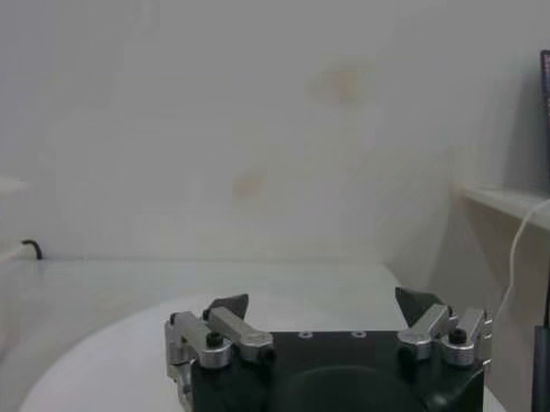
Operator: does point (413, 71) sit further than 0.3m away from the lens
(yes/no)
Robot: yes
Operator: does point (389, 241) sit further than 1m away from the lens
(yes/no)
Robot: no
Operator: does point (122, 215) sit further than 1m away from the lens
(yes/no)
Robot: no
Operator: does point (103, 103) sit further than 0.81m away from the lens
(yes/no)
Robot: no
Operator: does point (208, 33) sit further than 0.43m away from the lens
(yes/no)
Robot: yes
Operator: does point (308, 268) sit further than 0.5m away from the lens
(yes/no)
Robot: yes
